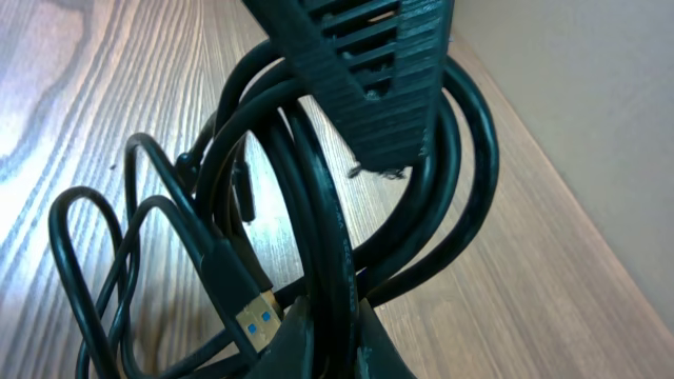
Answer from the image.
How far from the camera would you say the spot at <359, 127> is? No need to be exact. 3 inches
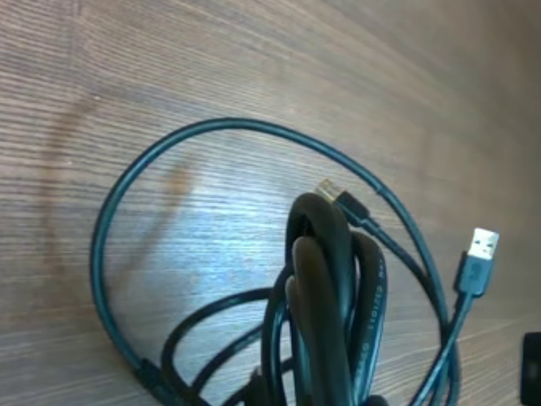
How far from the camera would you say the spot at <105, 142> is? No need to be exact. 10 inches
